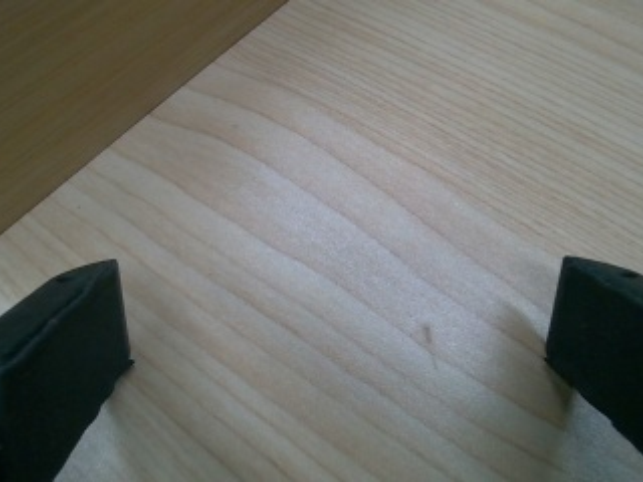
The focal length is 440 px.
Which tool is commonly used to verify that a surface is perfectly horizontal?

A spirit level

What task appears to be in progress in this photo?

No specific task is evident, as the open gripper is merely positioned over a bare wooden surface.

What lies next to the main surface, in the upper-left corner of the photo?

A darker brown wooden panel

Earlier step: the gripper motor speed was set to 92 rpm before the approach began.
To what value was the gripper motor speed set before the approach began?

The gripper motor speed was set to 92 rpm.

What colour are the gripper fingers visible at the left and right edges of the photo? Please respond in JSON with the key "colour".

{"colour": "black"}

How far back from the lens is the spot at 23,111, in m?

0.093

